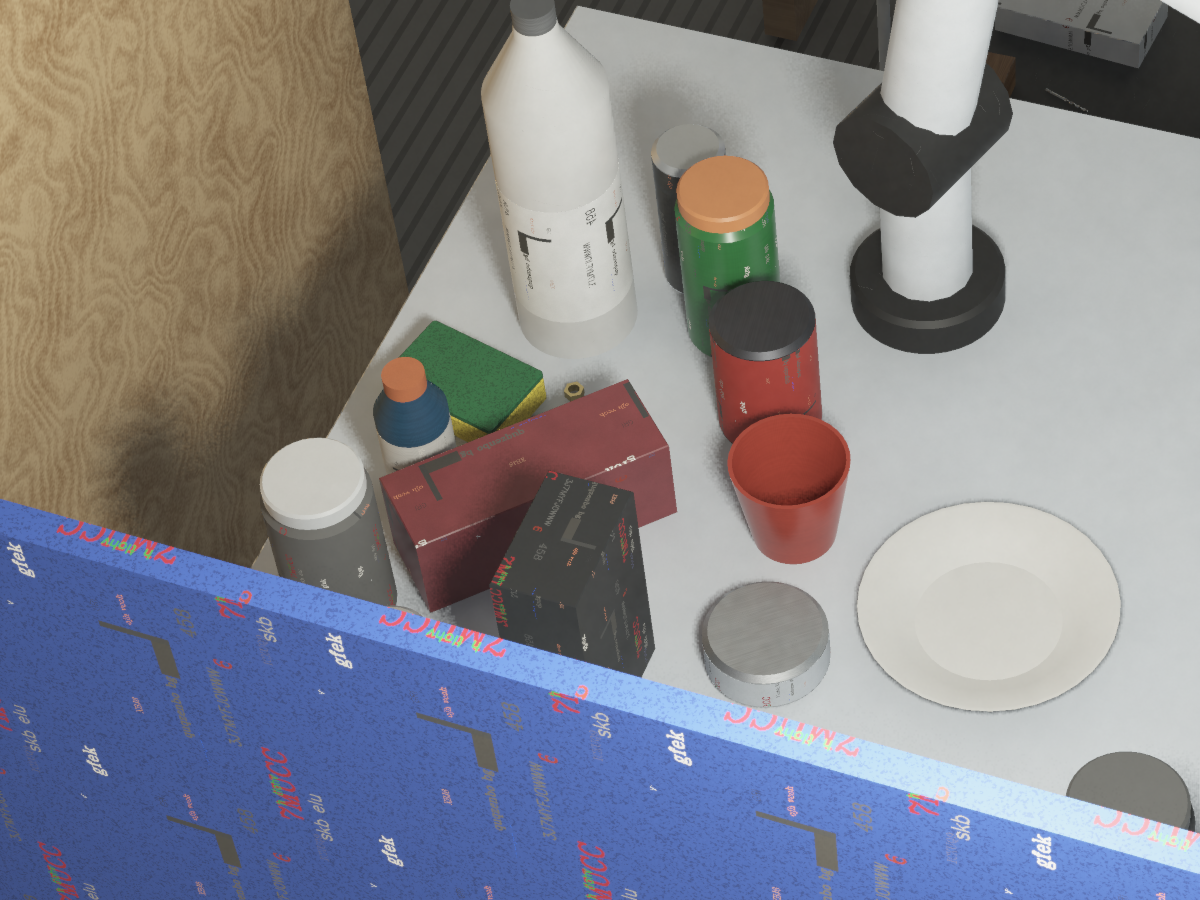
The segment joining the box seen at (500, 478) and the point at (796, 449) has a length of 0.21 metres.
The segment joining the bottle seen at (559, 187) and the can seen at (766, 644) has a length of 0.35 metres.
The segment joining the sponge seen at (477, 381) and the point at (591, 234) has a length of 0.14 metres.
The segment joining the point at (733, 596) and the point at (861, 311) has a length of 0.28 metres.
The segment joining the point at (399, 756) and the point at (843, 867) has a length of 0.24 metres.
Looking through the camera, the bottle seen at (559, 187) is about 2.34 metres away.
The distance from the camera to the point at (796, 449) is 2.34 metres.
